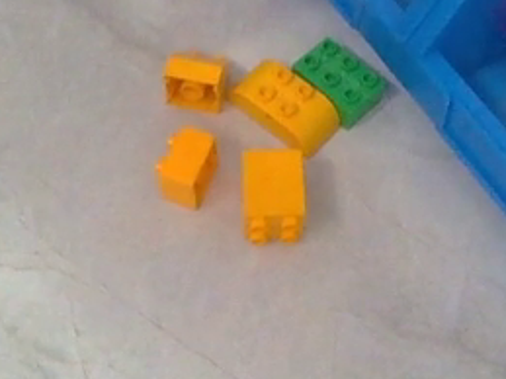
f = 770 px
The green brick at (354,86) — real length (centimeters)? 5.1 centimeters.
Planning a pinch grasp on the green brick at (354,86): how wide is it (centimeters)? 3.1 centimeters.
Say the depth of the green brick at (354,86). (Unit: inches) 17.9 inches.
